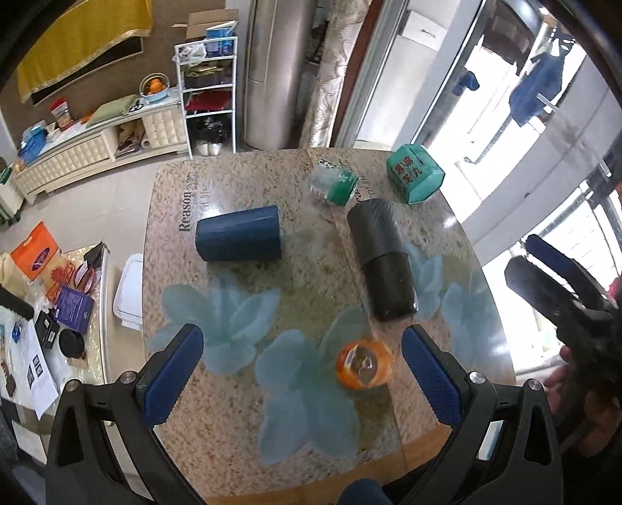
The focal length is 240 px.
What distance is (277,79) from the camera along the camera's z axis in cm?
107.0

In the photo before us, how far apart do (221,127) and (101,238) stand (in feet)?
3.415

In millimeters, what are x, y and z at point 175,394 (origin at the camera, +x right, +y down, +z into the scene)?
(-51, 53, 72)

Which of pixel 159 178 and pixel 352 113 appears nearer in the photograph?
pixel 159 178

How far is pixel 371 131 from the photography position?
59.30 inches

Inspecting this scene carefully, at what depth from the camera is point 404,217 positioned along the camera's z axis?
0.451 metres

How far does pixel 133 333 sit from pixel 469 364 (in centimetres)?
105.8

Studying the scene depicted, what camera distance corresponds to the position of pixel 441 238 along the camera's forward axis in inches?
17.58

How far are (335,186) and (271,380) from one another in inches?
12.25

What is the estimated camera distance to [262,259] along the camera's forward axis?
1.167 feet

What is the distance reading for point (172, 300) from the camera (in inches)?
11.88

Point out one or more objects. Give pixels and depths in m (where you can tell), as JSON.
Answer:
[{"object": "granite table", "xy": [233, 310], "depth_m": 0.313}, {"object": "green cap", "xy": [334, 182], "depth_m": 0.381}, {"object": "small orange cup", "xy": [364, 363], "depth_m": 0.266}, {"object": "black cylindrical flask", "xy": [383, 266], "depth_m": 0.311}, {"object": "green hexagonal box", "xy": [415, 179], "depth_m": 0.408}, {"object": "cluttered side table", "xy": [95, 356]}]

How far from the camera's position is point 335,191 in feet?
1.268

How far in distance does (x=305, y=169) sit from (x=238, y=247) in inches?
9.67

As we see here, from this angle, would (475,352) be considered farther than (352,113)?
No

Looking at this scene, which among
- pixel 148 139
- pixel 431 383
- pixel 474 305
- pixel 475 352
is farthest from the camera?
pixel 148 139

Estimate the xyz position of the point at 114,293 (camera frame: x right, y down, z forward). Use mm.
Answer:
(-671, 122, 632)

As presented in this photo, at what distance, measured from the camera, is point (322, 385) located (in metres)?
0.286
